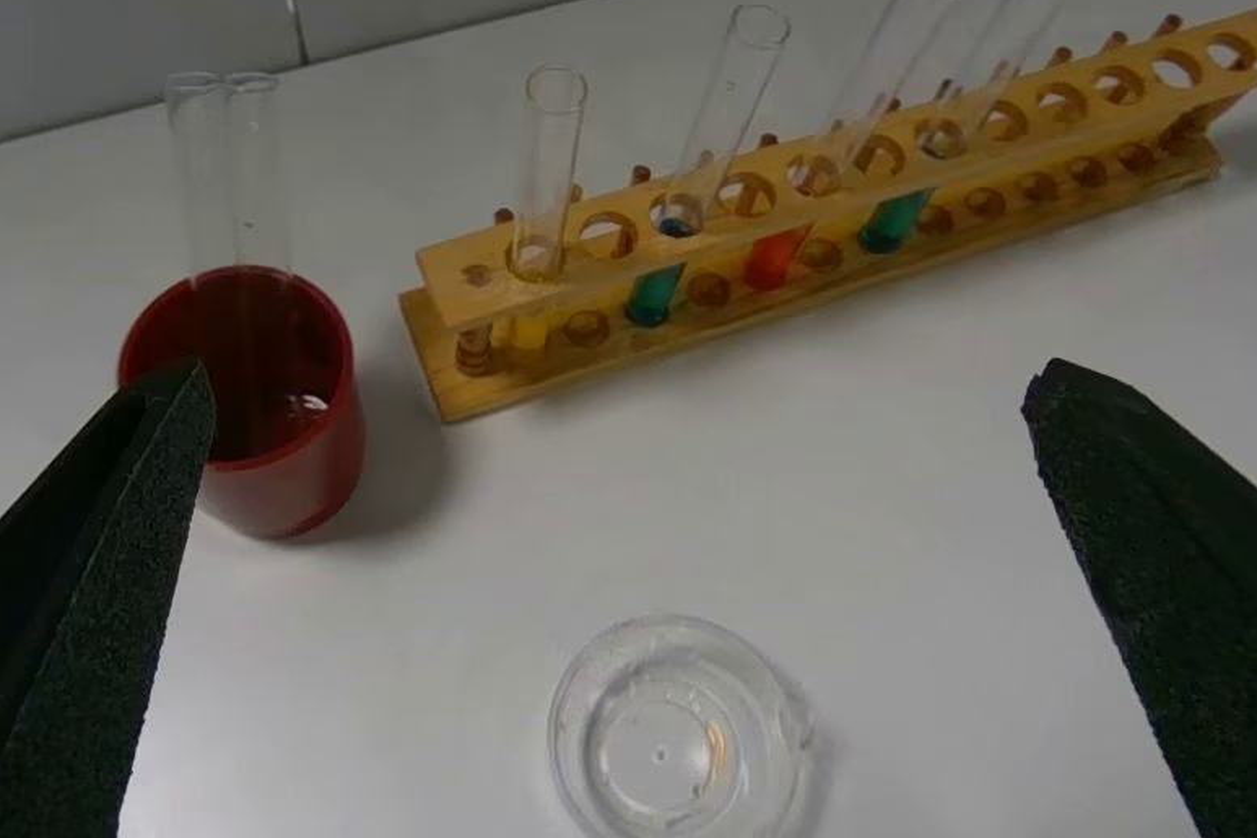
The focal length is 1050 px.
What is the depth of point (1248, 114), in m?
0.556
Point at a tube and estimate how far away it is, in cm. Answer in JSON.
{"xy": [758, 30], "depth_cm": 31.7}
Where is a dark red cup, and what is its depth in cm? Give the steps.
Pixel: (244, 318)
Edges: (187, 282), (334, 512)
Size in the image = √((334 − 187)² + (512 − 282)²) = 273 px
Real size ≈ 10.7 cm
Distance from the camera = focal length × real size ÷ size in the image = 1050 × 10.7 ÷ 273 = 41.2 cm
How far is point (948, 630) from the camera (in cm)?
42.9
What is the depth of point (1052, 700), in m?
0.417
